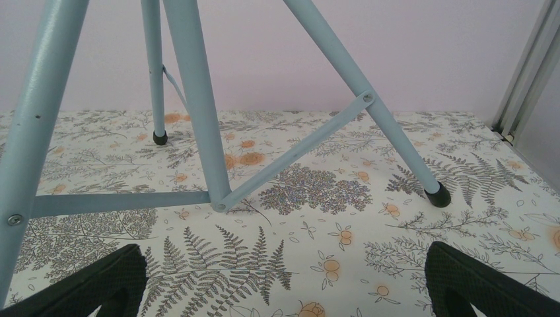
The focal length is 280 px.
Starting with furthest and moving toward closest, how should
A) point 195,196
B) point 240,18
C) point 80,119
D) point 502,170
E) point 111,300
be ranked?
point 80,119
point 240,18
point 502,170
point 195,196
point 111,300

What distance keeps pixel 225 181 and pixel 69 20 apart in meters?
0.143

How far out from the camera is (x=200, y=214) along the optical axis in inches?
11.49

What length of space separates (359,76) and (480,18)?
315mm

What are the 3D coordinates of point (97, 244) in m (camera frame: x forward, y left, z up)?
(0.264, 0.173, -0.079)

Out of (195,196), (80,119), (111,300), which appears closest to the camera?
(111,300)

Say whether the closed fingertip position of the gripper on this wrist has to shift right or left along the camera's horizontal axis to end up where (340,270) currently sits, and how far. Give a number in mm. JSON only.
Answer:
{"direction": "right", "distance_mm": 46}

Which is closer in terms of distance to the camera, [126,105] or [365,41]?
[365,41]

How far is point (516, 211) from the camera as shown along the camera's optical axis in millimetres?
275

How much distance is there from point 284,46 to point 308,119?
11.8 centimetres

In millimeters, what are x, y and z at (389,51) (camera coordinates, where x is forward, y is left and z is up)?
(420, -162, 163)

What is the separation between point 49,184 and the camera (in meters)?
0.345

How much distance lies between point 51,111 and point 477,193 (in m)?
0.358

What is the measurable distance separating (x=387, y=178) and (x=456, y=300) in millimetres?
256

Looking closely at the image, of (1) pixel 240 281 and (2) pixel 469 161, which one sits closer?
(1) pixel 240 281

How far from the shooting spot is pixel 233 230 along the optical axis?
272 millimetres

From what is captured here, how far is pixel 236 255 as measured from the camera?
248 millimetres

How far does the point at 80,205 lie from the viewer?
5.78 inches

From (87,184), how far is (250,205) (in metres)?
0.208

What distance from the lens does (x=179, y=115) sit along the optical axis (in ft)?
1.629

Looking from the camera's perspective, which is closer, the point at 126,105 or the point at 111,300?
the point at 111,300

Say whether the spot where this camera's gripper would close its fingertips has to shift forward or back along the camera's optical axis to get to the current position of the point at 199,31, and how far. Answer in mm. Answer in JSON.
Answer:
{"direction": "forward", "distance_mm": 76}

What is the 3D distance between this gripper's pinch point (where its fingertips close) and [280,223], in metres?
0.183

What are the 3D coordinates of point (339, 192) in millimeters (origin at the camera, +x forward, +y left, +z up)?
(309, -64, -34)

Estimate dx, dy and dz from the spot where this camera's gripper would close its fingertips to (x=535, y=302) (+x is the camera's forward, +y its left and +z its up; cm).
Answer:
(-3.8, -5.0, 0.5)

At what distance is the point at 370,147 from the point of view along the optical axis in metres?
0.383

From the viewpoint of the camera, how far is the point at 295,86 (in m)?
0.467
